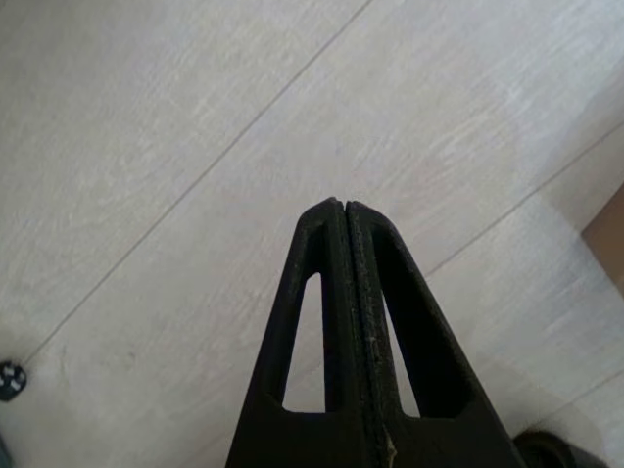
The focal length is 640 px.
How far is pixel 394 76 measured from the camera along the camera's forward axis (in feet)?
1.651

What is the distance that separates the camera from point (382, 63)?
0.500 meters

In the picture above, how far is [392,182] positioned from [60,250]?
1.045 feet

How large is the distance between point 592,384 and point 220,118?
1.394ft

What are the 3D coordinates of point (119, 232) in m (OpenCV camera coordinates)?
(-0.181, -0.002, 0.585)

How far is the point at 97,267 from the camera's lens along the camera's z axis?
1.976 feet

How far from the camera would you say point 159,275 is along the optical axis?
60.0cm

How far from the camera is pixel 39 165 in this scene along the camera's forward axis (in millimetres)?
564

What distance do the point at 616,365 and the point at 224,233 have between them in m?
0.385

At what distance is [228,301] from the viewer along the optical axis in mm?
606

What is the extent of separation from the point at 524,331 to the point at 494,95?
223 millimetres

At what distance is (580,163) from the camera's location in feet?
1.705

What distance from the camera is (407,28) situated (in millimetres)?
487

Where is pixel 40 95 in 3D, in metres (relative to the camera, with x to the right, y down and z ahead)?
(-0.234, -0.119, 0.536)

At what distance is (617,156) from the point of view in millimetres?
515

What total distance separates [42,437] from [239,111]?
445 millimetres

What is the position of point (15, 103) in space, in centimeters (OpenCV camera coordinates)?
(-25.8, -11.4, 54.1)

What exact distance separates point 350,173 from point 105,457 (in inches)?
17.16
